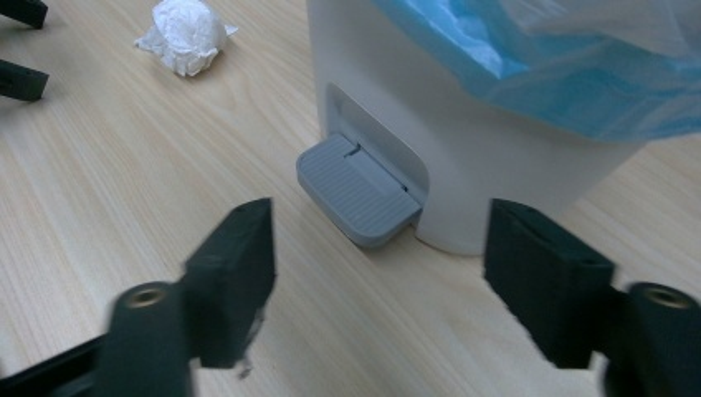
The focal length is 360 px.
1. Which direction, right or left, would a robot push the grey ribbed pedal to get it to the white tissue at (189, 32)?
left
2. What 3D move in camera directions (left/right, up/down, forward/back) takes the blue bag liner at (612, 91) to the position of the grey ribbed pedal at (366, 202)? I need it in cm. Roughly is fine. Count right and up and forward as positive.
[-6, -3, +9]
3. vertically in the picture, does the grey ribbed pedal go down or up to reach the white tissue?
up
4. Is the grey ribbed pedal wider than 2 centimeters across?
yes
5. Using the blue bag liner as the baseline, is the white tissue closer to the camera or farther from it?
farther
